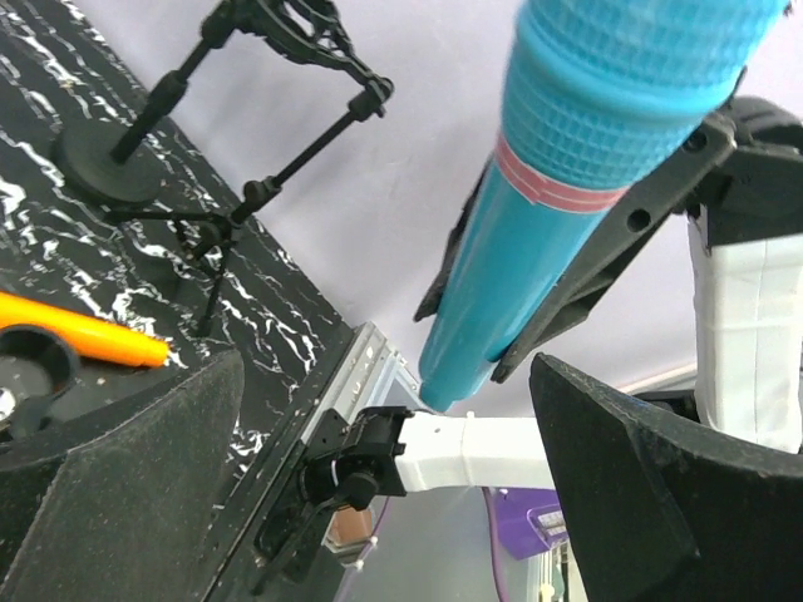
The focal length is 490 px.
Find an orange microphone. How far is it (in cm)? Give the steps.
Position in the image: (98, 339)
Edge pixels: (76, 350), (86, 316)
Apparent size = √((86 - 76)² + (350 - 316)²) = 35 px
Actual size ≈ 2.9 cm
Depth = focal length · actual size / apparent size = 490 · 2.9 / 35 = 40.6 cm
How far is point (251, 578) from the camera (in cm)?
46.5
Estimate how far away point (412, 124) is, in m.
0.593
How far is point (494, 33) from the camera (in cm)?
52.2
